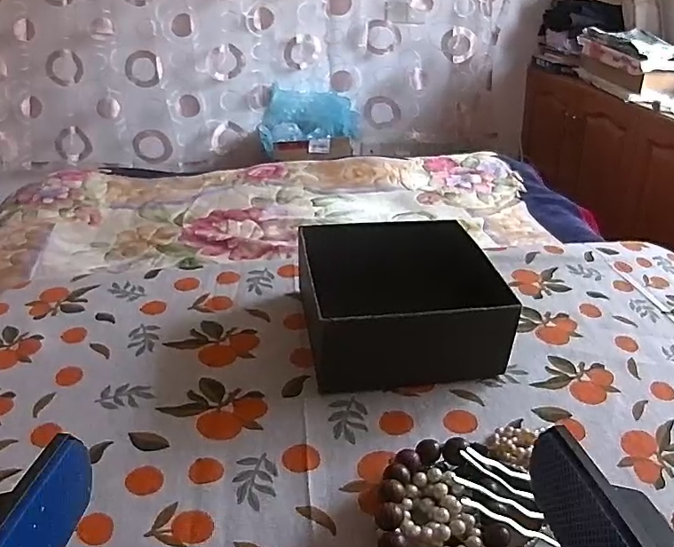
[request] I need the actual distance from the spot at pixel (218, 63) to the spot at pixel (386, 426), not the on-screen one. Answer in m. A rough figure will do. Digits only.
[reply] 1.96
[request] between the spot at pixel (386, 426) and the spot at pixel (442, 239) which is further from camera
[reply] spot at pixel (442, 239)
[request] the spot at pixel (102, 202) vs the spot at pixel (218, 63), which is further away
[reply] spot at pixel (218, 63)
